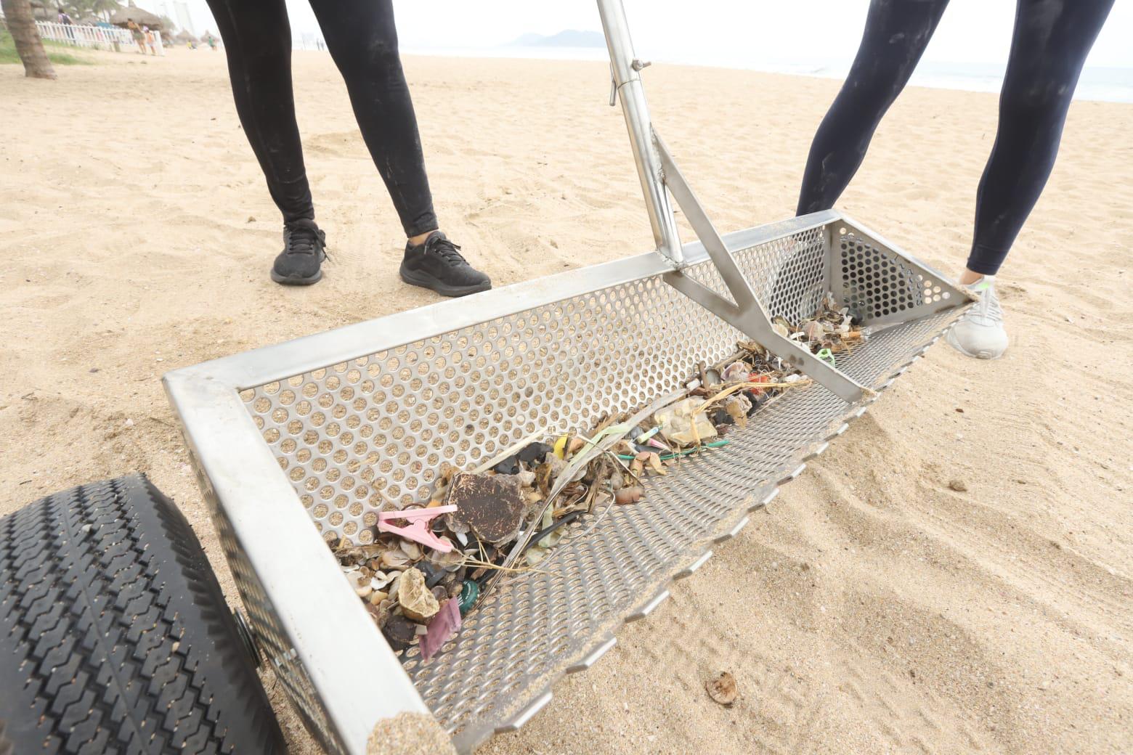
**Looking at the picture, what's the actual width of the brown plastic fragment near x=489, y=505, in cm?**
7.2 centimetres or so.

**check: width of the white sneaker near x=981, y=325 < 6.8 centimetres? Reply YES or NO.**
NO

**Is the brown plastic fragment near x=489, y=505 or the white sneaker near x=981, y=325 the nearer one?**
I'd say the brown plastic fragment.

